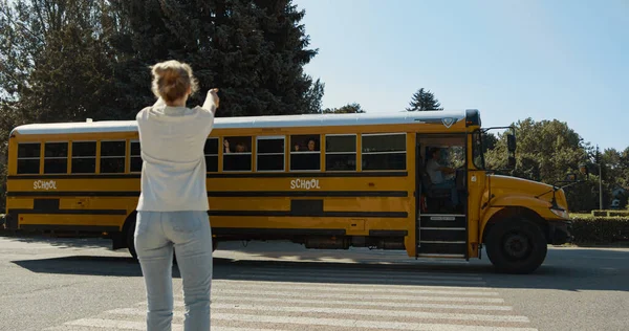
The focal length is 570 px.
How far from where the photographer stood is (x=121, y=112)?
2225cm

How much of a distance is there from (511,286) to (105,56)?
21.6m

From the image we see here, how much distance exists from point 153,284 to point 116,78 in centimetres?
2086

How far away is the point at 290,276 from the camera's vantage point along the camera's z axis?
10.3m

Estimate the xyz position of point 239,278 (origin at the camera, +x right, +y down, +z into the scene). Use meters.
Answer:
(-1.31, 1.98, 9.97)

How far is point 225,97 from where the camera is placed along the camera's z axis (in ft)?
68.4

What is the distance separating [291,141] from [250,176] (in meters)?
1.15

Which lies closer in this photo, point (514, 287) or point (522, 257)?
point (514, 287)

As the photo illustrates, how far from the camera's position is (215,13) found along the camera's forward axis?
22.7 metres

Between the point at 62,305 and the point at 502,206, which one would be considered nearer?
the point at 62,305

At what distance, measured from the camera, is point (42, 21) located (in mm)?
30562

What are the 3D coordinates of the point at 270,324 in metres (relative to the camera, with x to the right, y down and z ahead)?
(-0.47, 1.70, 6.10)

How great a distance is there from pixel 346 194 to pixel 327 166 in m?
0.69

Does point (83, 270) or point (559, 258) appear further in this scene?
point (559, 258)

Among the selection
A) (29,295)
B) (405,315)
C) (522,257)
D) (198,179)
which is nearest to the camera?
(198,179)

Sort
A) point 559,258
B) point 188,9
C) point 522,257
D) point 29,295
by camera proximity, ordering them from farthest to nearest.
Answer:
point 188,9 → point 559,258 → point 522,257 → point 29,295

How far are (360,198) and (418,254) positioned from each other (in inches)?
60.7

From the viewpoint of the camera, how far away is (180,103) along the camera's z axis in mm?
3279

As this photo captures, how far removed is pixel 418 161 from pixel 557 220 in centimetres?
273

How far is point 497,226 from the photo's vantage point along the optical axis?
10.5m

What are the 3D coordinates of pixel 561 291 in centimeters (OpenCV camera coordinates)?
(364, 186, 838)

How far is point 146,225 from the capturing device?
10.2ft

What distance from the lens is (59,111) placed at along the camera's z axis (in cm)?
2356
